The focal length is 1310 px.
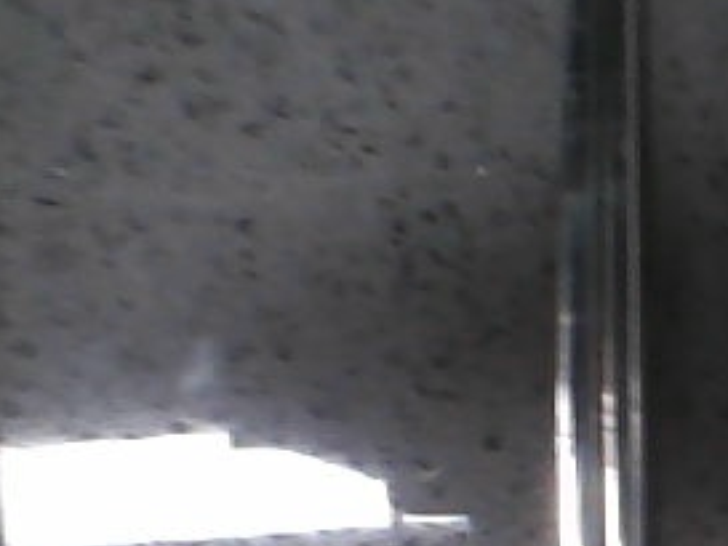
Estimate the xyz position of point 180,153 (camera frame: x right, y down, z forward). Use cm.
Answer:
(-2.6, -1.7, 19.2)

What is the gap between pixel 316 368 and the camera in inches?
7.57

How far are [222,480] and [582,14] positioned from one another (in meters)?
0.08

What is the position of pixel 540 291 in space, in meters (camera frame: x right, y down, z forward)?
(0.025, 0.003, 0.188)

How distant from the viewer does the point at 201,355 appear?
0.19 metres

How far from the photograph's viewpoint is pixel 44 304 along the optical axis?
0.20m

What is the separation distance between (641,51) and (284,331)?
64mm

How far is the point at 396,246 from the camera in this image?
19.0 cm

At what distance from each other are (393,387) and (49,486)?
52 mm

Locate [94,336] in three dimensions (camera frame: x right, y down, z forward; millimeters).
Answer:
(-38, 9, 196)

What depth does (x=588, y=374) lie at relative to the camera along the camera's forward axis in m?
0.19

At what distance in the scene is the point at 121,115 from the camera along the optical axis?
193 millimetres

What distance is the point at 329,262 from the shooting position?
19.1 centimetres

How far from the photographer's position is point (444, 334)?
19.0 cm

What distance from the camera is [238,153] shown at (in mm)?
191

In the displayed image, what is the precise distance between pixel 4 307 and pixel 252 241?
3.7 centimetres

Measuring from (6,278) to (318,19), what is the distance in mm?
58
